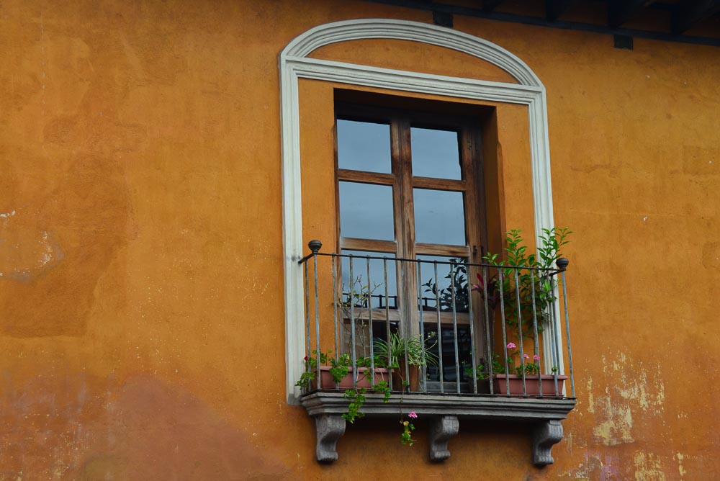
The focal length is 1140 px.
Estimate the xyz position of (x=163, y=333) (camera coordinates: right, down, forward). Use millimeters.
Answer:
(-1182, 560, 6812)

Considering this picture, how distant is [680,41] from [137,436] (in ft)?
16.6

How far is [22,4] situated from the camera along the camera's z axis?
23.3 feet

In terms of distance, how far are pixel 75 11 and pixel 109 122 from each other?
76cm

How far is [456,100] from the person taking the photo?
7.95 metres

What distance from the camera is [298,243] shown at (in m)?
7.23

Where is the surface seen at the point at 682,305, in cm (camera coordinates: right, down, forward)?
(227, 46, 801)

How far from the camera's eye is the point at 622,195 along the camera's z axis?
26.6 ft

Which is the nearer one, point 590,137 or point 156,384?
point 156,384

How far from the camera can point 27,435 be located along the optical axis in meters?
6.40

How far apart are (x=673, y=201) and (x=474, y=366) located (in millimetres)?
2137

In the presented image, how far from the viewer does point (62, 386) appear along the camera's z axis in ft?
21.4

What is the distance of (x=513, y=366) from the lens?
747 cm

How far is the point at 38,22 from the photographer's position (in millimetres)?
7090

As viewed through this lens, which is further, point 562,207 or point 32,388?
point 562,207

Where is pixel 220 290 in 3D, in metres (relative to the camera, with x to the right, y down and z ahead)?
(-0.86, 0.31, 7.02)

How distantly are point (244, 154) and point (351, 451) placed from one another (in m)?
2.01

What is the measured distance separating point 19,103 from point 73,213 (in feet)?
2.51

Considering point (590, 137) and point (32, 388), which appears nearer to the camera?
point (32, 388)

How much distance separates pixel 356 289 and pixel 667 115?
2835 mm

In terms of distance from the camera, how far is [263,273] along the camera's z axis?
7.15m
